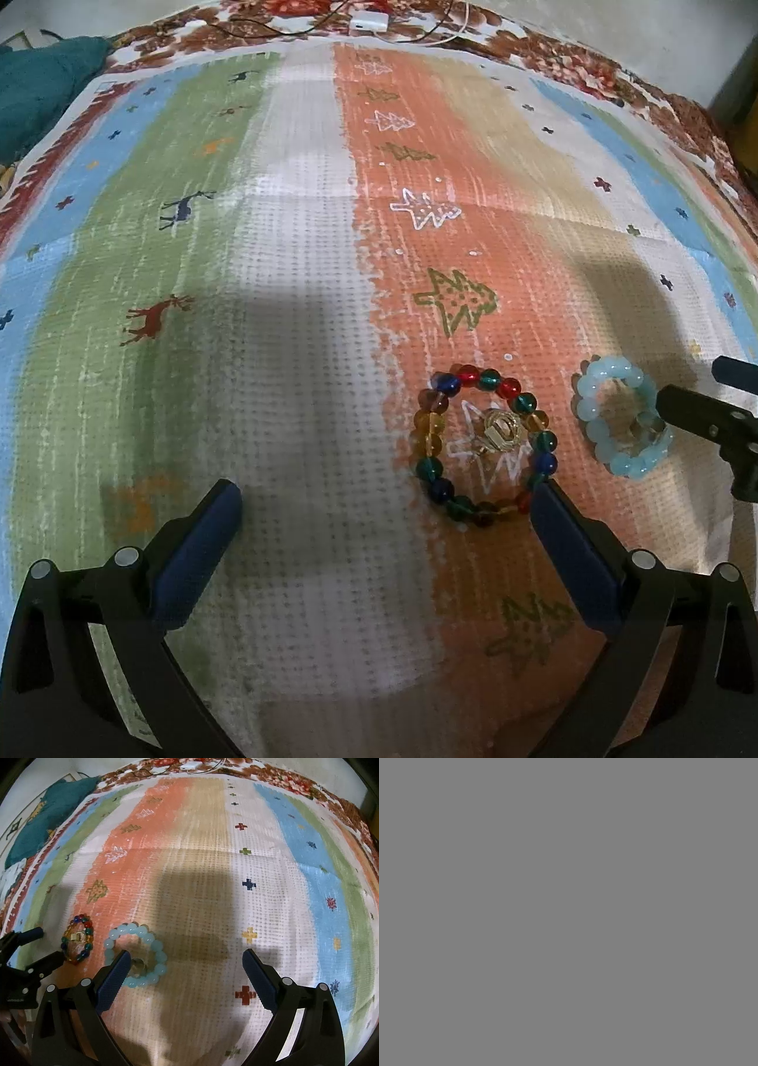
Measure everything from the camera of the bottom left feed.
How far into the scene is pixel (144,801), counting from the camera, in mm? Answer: about 272 mm
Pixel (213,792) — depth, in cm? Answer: about 26.8 cm
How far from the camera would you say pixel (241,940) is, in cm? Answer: about 13.0 cm
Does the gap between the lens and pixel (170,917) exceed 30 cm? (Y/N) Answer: N
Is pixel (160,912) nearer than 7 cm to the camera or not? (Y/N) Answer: N
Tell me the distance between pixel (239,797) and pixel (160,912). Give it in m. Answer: about 0.336 m
